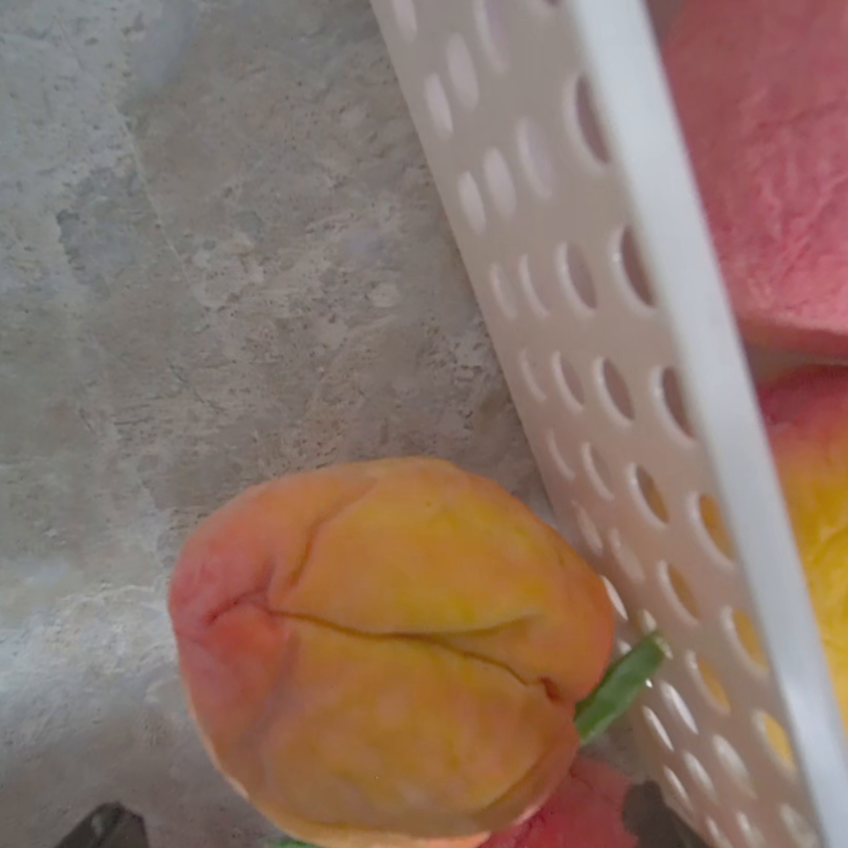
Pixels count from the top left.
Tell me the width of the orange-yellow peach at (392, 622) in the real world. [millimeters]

approximately 61 millimetres

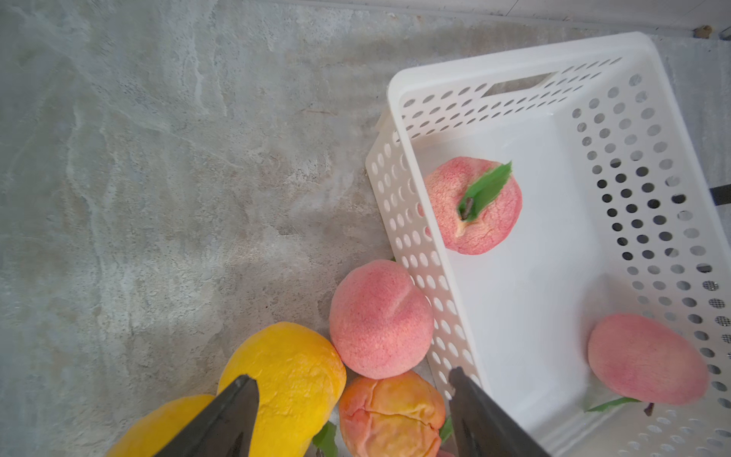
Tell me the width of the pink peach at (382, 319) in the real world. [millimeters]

approximately 62 millimetres

